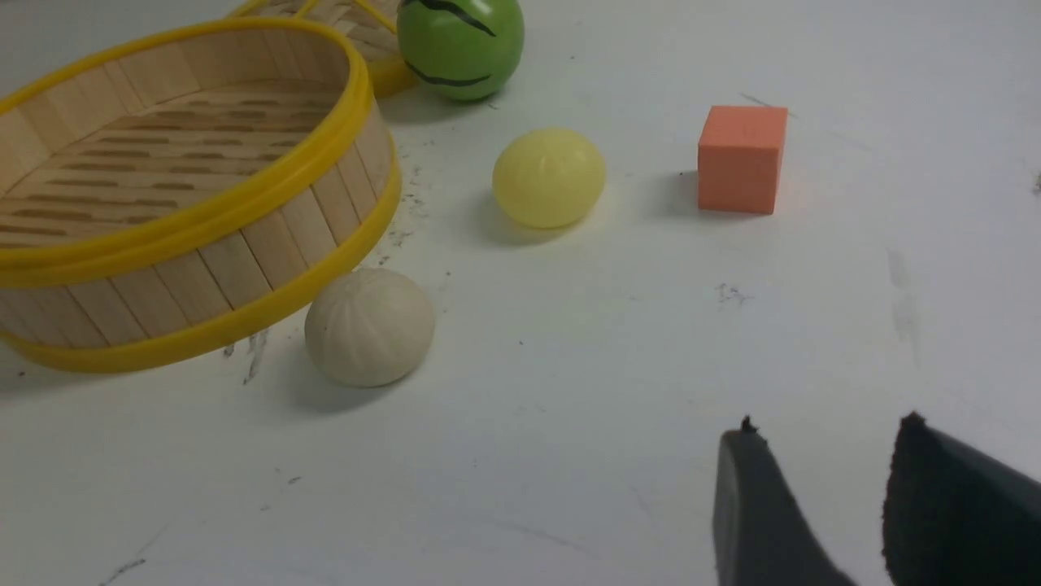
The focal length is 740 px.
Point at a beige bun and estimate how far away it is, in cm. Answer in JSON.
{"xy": [370, 325], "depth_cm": 29.0}
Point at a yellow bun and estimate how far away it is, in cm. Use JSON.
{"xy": [550, 176], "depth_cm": 34.0}
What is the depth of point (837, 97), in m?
0.397
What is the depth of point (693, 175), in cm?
37.2
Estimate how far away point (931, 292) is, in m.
0.294
